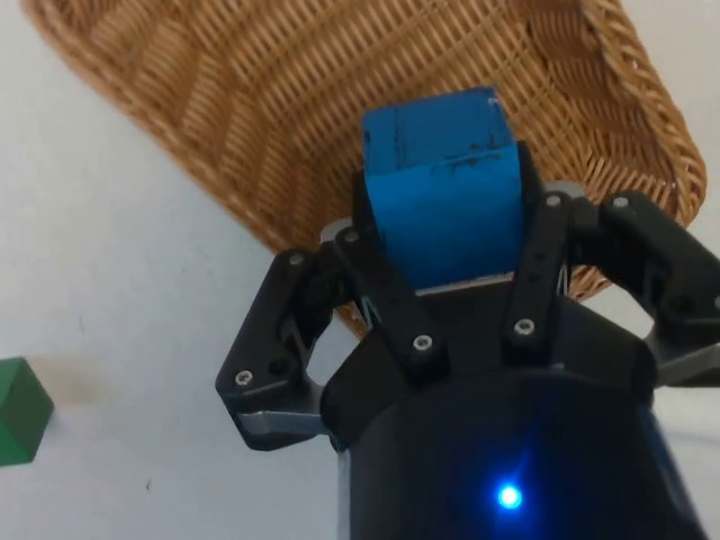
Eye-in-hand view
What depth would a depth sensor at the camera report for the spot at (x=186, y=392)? 48.9 centimeters
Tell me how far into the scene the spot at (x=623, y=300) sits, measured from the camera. 46.2 centimeters
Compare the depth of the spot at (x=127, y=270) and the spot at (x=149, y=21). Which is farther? The spot at (x=127, y=270)
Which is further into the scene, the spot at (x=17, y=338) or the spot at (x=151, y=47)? The spot at (x=17, y=338)
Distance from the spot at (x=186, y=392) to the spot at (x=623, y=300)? 30.9 centimeters
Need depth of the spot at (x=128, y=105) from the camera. 28.6 centimeters
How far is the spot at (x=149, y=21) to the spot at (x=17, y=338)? 24.6 centimeters
